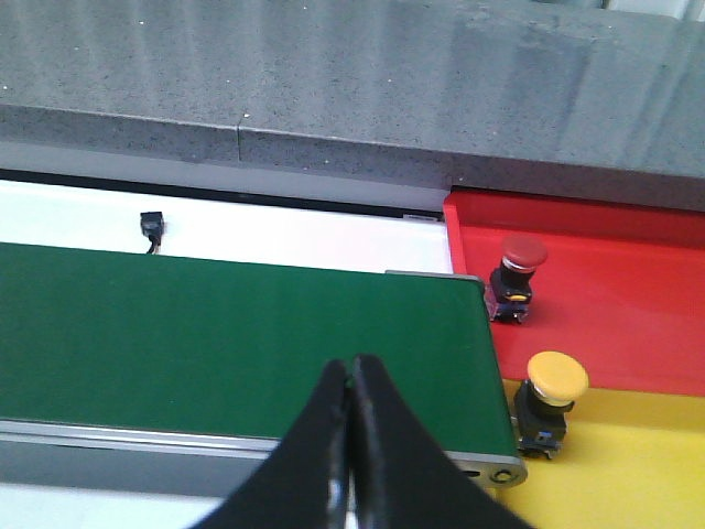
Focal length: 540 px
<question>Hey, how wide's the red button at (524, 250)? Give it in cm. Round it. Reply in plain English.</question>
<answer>The true width of the red button at (524, 250) is 4 cm.</answer>
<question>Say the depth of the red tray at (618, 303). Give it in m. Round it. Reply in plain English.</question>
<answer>Seen from the camera, the red tray at (618, 303) lies at a depth of 0.52 m.</answer>
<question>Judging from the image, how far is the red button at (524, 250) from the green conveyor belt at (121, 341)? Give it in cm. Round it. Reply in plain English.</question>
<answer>A string stretched from the red button at (524, 250) to the green conveyor belt at (121, 341) would measure 31 cm.</answer>
